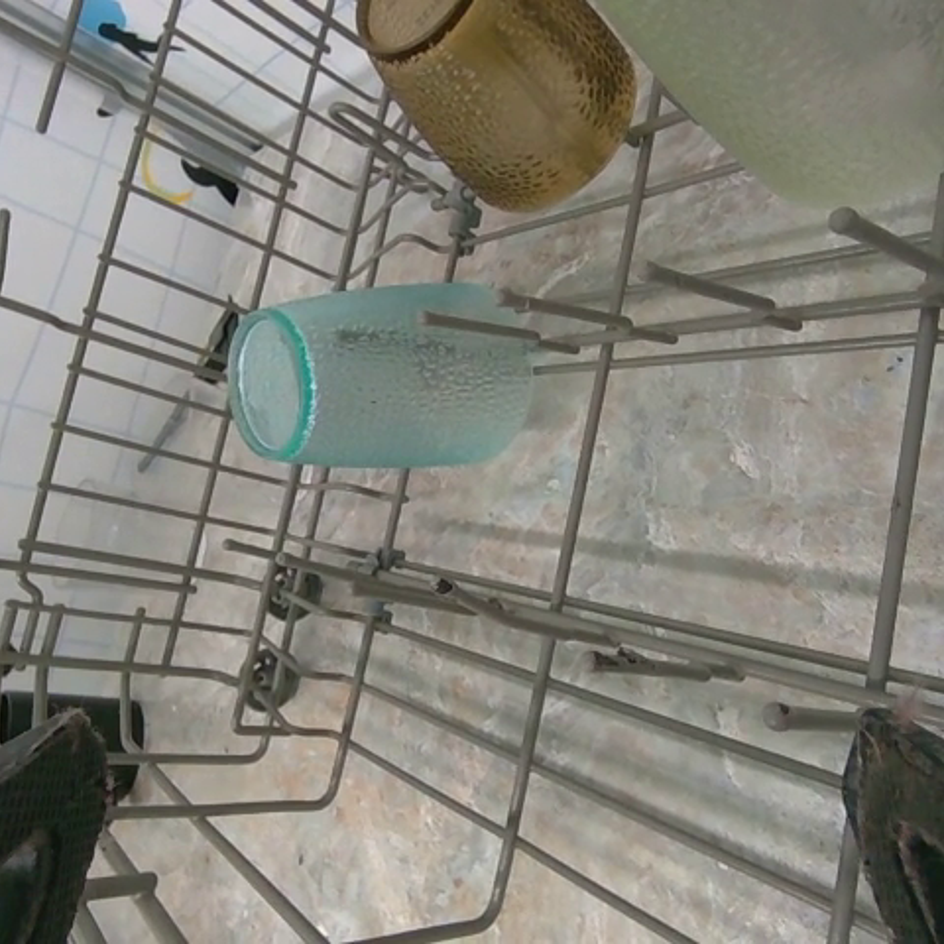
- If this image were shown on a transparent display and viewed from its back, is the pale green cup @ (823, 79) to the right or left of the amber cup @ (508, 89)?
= left
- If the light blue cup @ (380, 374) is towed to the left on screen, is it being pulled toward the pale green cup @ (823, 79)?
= no
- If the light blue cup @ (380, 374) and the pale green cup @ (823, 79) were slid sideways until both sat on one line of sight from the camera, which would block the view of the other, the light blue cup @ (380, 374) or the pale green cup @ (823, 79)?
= the pale green cup
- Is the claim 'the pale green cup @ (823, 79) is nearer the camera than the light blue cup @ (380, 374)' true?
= yes
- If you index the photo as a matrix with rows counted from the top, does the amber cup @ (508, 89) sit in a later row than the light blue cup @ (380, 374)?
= no
